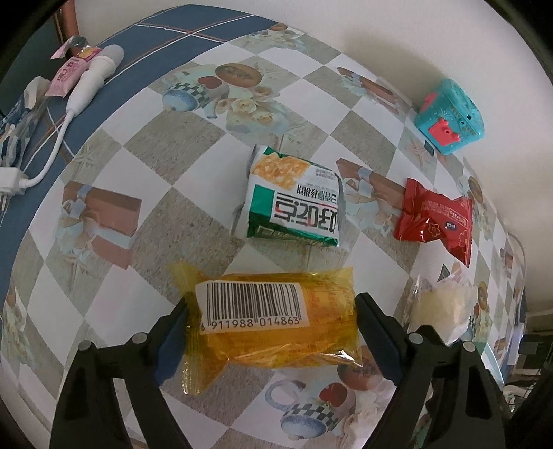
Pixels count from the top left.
1. Give the depth of the red snack pack at pixel (x=436, y=217) relative to the camera. (Unit: centimeters) Use a full sentence.
The red snack pack at pixel (x=436, y=217) appears at a camera distance of 13.9 cm.
2. Which one's further back, the barcode label at pixel (x=273, y=317) or the point at (x=322, y=284)? Use a full sentence.
Depth comparison of the barcode label at pixel (x=273, y=317) and the point at (x=322, y=284): the farther is the point at (x=322, y=284).
3. Guess how far the point at (x=272, y=252) is from the lens. (Unit: centimeters) Use a full sentence.
Measured from the camera, the point at (x=272, y=252) is 14.2 cm away.
4. I want to know how far the point at (x=212, y=226) is from the camera. (Unit: centimeters) Use a full sentence.
The point at (x=212, y=226) is at a depth of 13.6 cm.
5. Looking at this photo, what's the depth of the point at (x=266, y=150) (centimeters)? Use a full sentence.
Measured from the camera, the point at (x=266, y=150) is 13.0 cm away.
